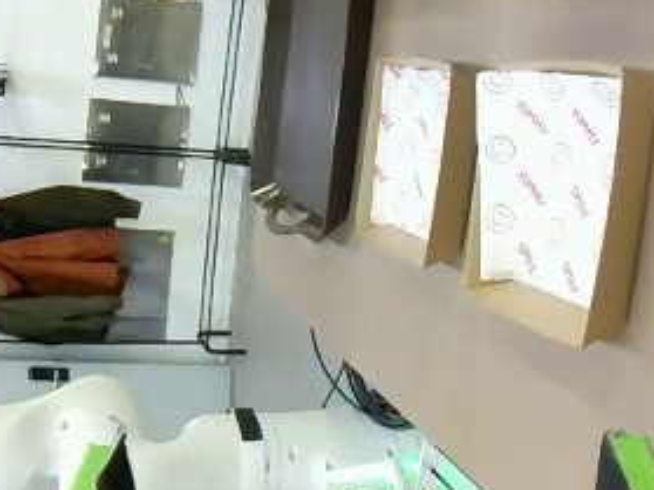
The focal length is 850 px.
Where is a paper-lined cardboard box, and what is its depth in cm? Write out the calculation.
Pixel: (446, 207)
Edges: (405, 262), (432, 62)
Size in the image = sqrt((432 - 405)^2 + (262 - 62)^2) = 202 px
True size ≈ 15.1 cm
Depth = focal length * true size / size in the image = 850 * 15.1 / 202 = 63.5 cm
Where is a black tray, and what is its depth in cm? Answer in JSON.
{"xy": [322, 1], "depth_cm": 89.9}
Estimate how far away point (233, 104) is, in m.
4.29
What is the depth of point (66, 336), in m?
4.08
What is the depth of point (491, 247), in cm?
52.7
